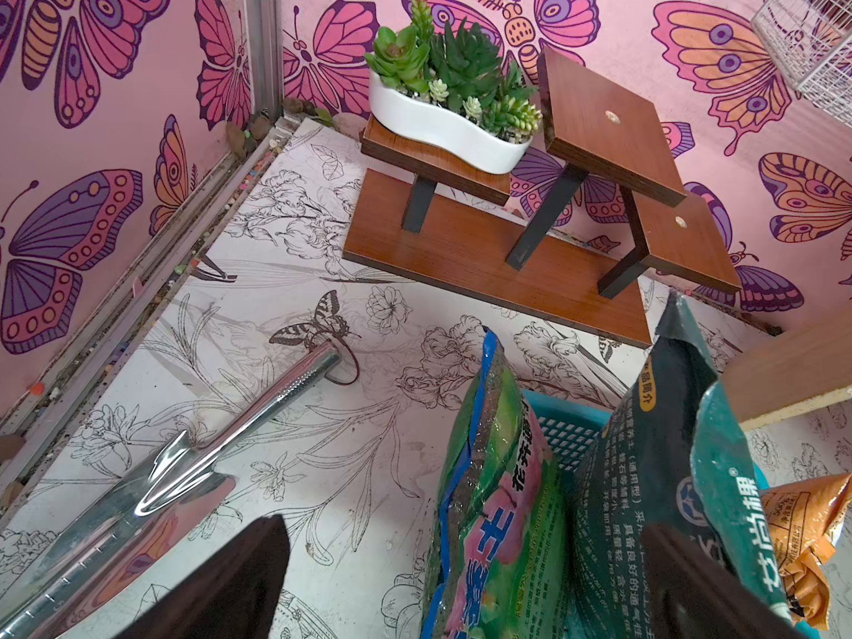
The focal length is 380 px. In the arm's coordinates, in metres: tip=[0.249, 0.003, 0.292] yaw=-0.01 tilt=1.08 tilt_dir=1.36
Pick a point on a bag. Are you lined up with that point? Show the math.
Bag: pixel (495, 594)
Spot straight below the gripper: (348, 574)
Offset right in the picture ≈ 0.068 m
Offset up in the picture ≈ -0.012 m
Picture right, in the arm's axes = (cos(yaw), sin(yaw)) = (cos(-0.01), sin(-0.01)) = (1.000, -0.010)
Picture up, in the arm's axes = (-sin(yaw), cos(yaw)) = (0.010, 1.000)
Move = offset right × picture right + offset up × picture up = 0.068 × (1.000, -0.010) + (-0.012) × (0.010, 1.000) = (0.068, -0.013) m
New position = tip + move = (0.249, 0.003) + (0.068, -0.013) = (0.317, -0.010) m
Distance to move = √(0.068² + (-0.013)²) = 0.069 m
Lined up (within 0.02 m)? 0.069 ≥ 0.02, so no
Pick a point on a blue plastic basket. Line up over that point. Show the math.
Blue plastic basket: pixel (573, 424)
Spot straight below the gripper: (348, 574)
Offset right in the picture ≈ 0.172 m
Offset up in the picture ≈ 0.108 m
Picture right, in the arm's axes = (cos(yaw), sin(yaw)) = (cos(-0.01), sin(-0.01)) = (1.000, -0.010)
Picture up, in the arm's axes = (-sin(yaw), cos(yaw)) = (0.010, 1.000)
Move = offset right × picture right + offset up × picture up = 0.172 × (1.000, -0.010) + 0.108 × (0.010, 1.000) = (0.173, 0.106) m
New position = tip + move = (0.249, 0.003) + (0.173, 0.106) = (0.422, 0.109) m
Distance to move = √(0.173² + 0.106²) = 0.203 m
Lined up to begin with (within 0.02 m)? 0.203 ≥ 0.02, so no
